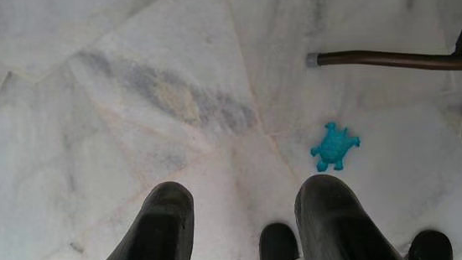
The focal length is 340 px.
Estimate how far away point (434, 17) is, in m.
0.612
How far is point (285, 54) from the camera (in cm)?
62.9
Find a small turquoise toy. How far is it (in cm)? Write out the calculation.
Position in the image: (334, 145)
Edge pixels: (317, 169), (347, 129)
Apparent span = √((347 - 317)² + (169 - 129)²) = 50 px
True span ≈ 9.0 cm
Distance = focal length · true span / apparent span = 340 · 9.0 / 50 = 61.2 cm
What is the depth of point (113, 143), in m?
0.654
